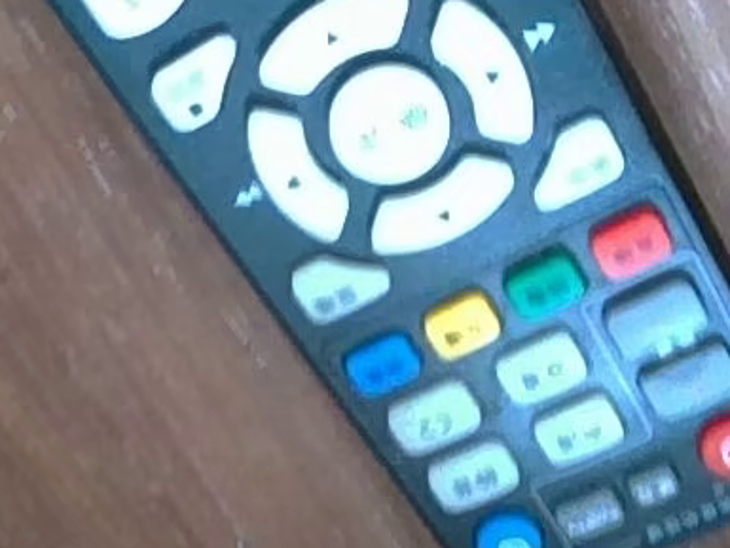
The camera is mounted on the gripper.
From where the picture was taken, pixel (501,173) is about 14 cm away.
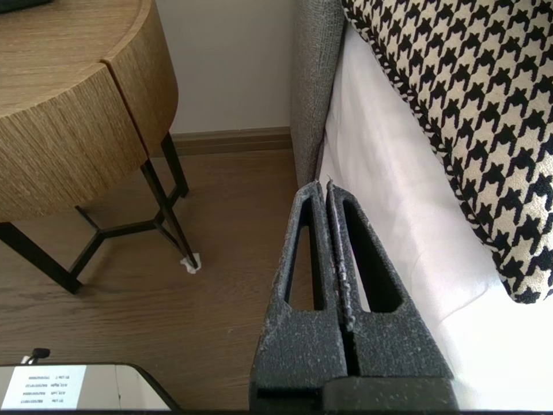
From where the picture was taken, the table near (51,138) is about 39 cm away.
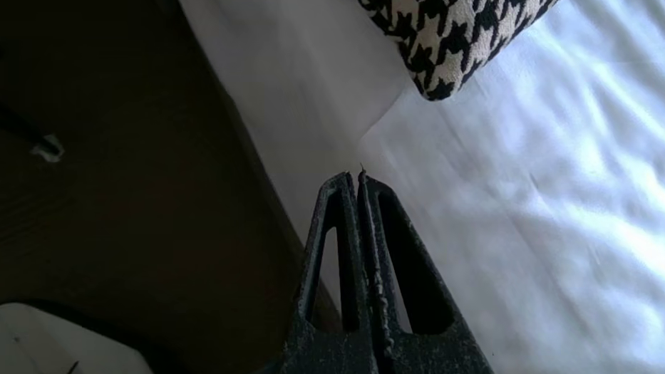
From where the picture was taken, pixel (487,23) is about 23 cm away.
